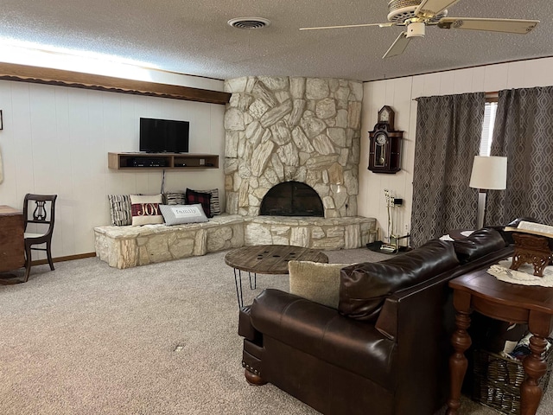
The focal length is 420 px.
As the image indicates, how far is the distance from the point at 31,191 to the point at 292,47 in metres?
3.37

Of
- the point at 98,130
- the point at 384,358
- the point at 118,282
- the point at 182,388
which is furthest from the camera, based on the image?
the point at 98,130

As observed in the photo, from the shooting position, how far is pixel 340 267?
2266 millimetres

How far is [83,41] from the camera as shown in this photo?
4211mm

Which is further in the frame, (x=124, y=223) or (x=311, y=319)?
(x=124, y=223)

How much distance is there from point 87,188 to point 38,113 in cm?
103

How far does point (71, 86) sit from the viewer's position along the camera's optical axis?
197 inches

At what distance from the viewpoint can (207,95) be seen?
20.0 feet

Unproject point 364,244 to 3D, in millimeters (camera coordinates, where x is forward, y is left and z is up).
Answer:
(6332, -1316, -551)

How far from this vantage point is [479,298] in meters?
2.02

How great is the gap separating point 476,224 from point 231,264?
3.34 meters

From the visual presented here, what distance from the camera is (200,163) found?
6.22 meters

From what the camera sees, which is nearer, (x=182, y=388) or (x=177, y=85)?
(x=182, y=388)

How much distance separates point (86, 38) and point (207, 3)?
5.50 feet

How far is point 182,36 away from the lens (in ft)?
13.0

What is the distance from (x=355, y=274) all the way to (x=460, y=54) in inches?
144

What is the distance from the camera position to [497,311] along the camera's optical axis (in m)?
1.96

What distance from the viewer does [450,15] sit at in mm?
3262

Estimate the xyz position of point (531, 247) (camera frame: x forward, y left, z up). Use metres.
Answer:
(2.12, -1.28, -0.20)

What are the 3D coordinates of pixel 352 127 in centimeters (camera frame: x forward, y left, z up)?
(642, -116, 122)

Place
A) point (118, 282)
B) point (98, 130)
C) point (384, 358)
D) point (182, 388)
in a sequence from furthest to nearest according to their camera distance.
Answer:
point (98, 130) > point (118, 282) > point (182, 388) > point (384, 358)

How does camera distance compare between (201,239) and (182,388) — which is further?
(201,239)

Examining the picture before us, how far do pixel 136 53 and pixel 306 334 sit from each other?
3.87 m
